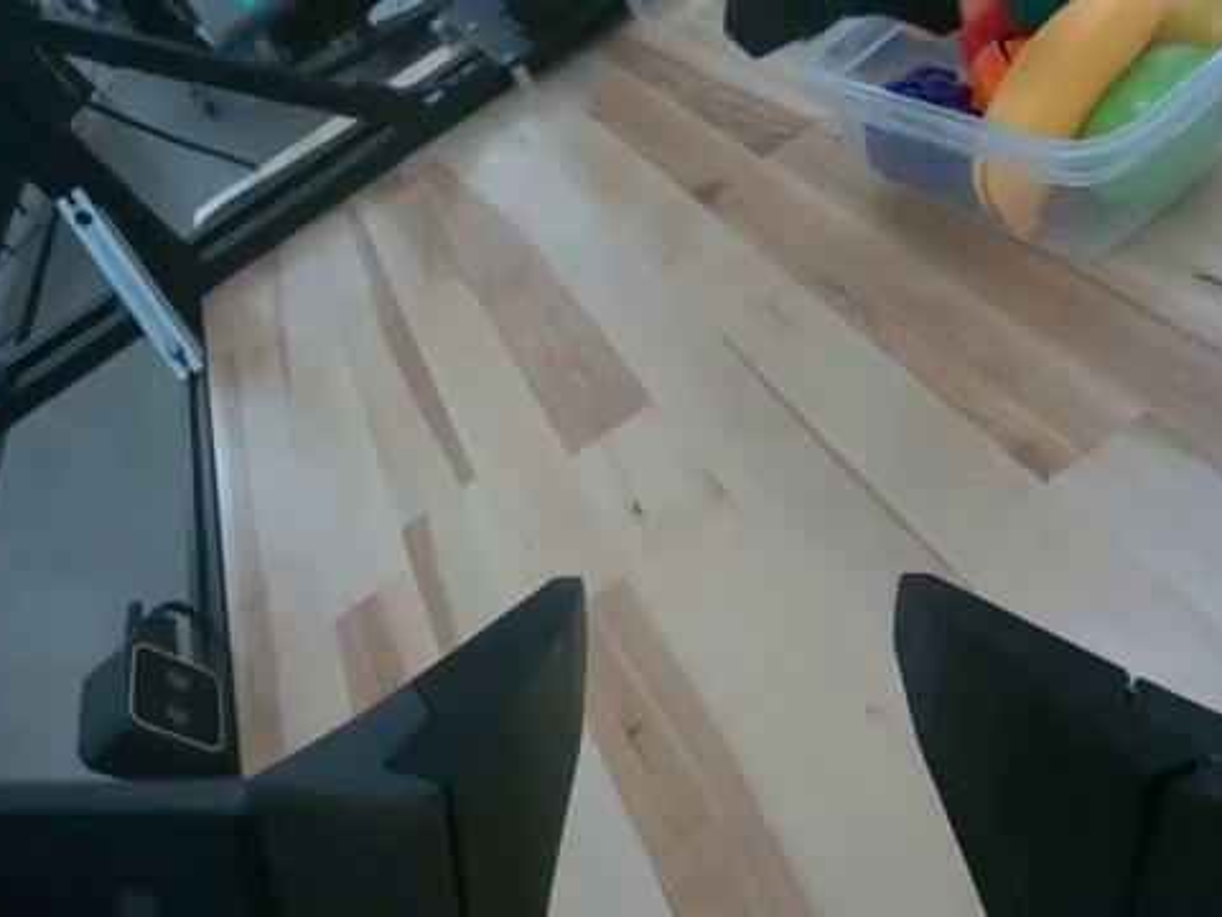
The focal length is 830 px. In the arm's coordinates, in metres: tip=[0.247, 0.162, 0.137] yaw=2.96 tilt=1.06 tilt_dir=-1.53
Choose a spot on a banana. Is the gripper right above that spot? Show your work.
Banana: at (1088, 42)
Spot straight below the gripper: (912, 863)
Gap right in the picture ≈ 0.119 m
Gap up in the picture ≈ 0.256 m
Picture right, in the arm's axes = (cos(yaw), sin(yaw)) = (cos(2.96), sin(2.96)) = (-0.984, 0.181)
Picture up, in the arm's axes = (-sin(yaw), cos(yaw)) = (-0.181, -0.984)
Move = gap right * picture right + gap up * picture up = 0.119 * (-0.984, 0.181) + 0.256 * (-0.181, -0.984) = (-0.163, -0.230) m
Goal = tip + move = (0.247, 0.162) + (-0.163, -0.230) = (0.084, -0.068) m
Distance to move = sqrt((-0.163)^2 + (-0.230)^2) = 0.282 m
Lined up (within 0.02 m)? 0.282 >= 0.02, so no
